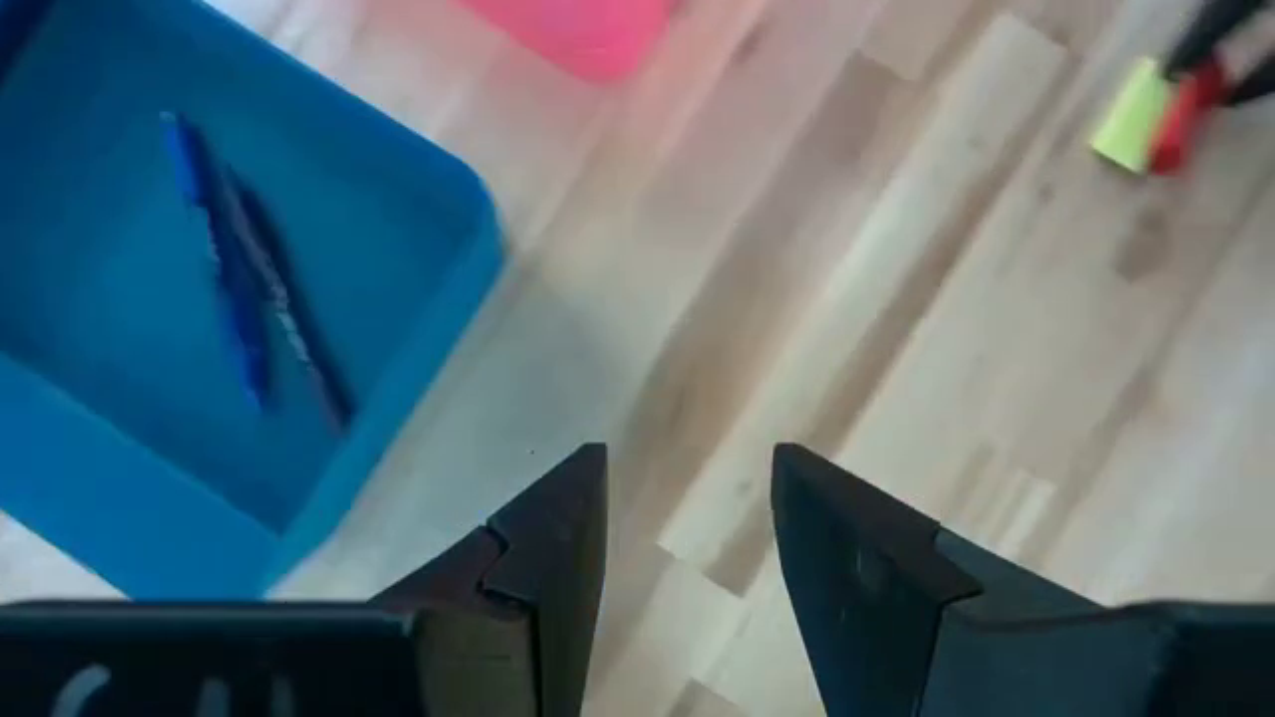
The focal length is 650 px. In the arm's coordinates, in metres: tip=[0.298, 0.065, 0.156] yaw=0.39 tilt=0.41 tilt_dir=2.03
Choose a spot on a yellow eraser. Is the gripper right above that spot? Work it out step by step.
Yellow eraser: pixel (1126, 130)
Going straight down, the gripper lands at: (679, 432)
Offset right in the image ≈ 0.196 m
Offset up in the image ≈ 0.131 m
Image right, in the arm's axes = (cos(yaw), sin(yaw)) = (cos(0.39), sin(0.39)) = (0.925, 0.380)
Image up, in the arm's axes = (-sin(yaw), cos(yaw)) = (-0.380, 0.925)
Move = offset right × image right + offset up × image up = 0.196 × (0.925, 0.380) + 0.131 × (-0.380, 0.925) = (0.132, 0.196) m
New position = tip + move = (0.298, 0.065) + (0.132, 0.196) = (0.430, 0.261) m
Distance to move = √(0.132² + 0.196²) = 0.236 m
Lined up (within 0.02 m)? 0.236 ≥ 0.02, so no
